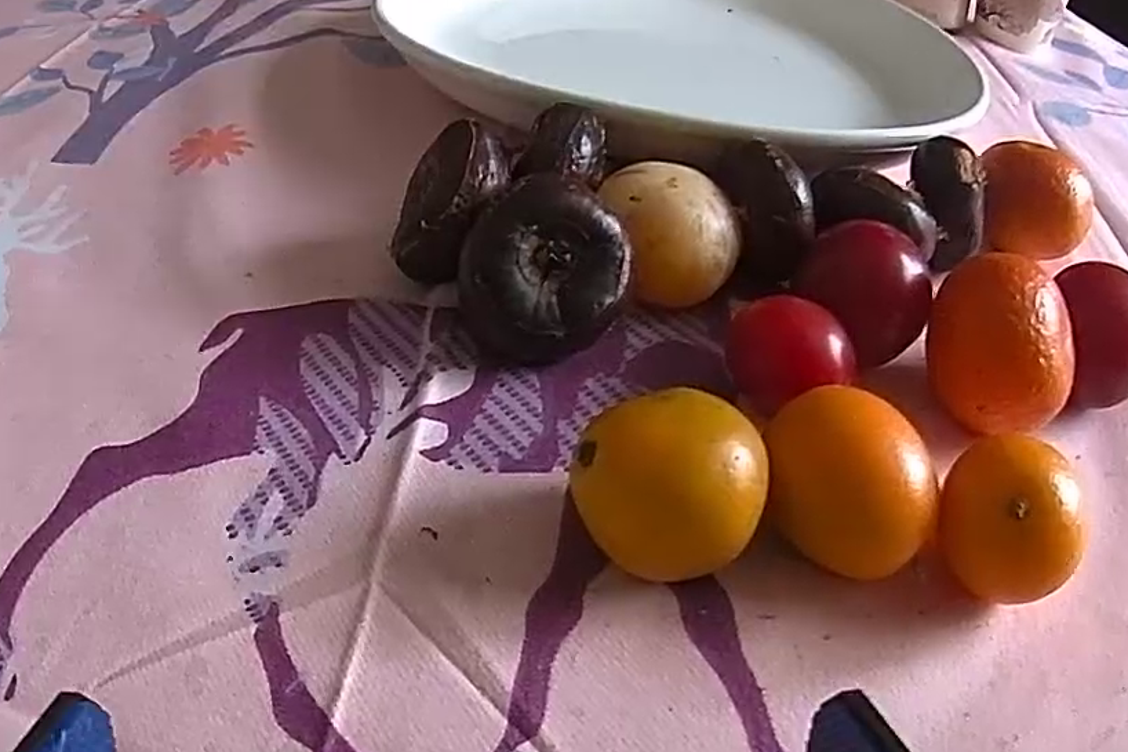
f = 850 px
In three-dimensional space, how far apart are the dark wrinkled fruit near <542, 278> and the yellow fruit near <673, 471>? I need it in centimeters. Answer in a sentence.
Measured in 3D, the distance from the dark wrinkled fruit near <542, 278> to the yellow fruit near <673, 471> is 7.2 centimeters.
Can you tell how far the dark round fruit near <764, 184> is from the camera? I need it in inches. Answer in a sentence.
The estimated depth of the dark round fruit near <764, 184> from the camera is 8.2 inches.
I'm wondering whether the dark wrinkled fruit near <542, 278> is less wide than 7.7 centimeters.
yep
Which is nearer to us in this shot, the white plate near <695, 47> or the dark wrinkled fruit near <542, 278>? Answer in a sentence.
Comparing the white plate near <695, 47> with the dark wrinkled fruit near <542, 278>, the nearer to the camera is the dark wrinkled fruit.
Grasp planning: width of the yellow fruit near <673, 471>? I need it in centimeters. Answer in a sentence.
From the image, the width of the yellow fruit near <673, 471> is estimated at 3.6 centimeters.
